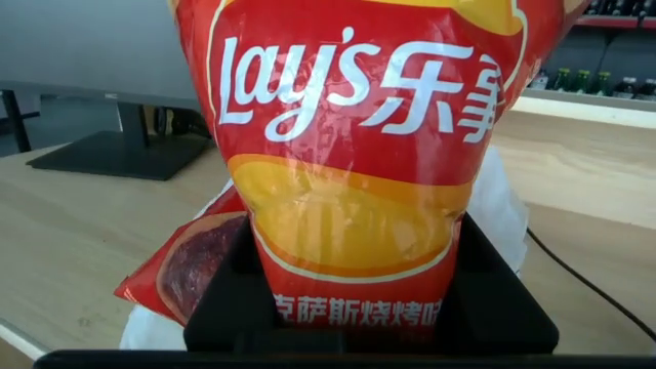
Distance (the chips bag at 358,154, the spot at 281,216):
0.8 inches
Distance (the shopping bag at 504,205, the spot at 189,262):
11.6 inches
distance camera to the chips bag at 358,154:
2.4 inches
camera-to-shopping bag at 504,205 distance:
12.3 inches
farther from viewpoint the spot at 216,222 vs the spot at 281,216:
The spot at 216,222
